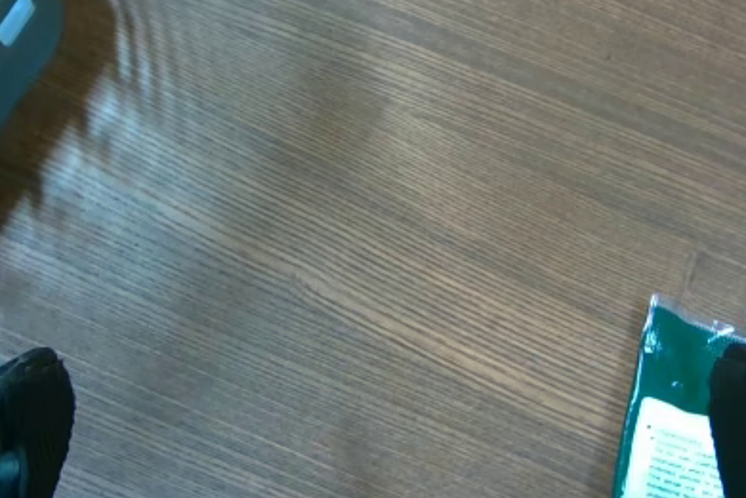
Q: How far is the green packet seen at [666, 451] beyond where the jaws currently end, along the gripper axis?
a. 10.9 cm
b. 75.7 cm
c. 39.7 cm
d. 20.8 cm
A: a.
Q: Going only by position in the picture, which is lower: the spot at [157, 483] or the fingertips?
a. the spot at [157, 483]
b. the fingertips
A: a.
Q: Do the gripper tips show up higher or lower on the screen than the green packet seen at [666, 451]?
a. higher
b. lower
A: a.
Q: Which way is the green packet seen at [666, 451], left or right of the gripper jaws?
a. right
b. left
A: a.
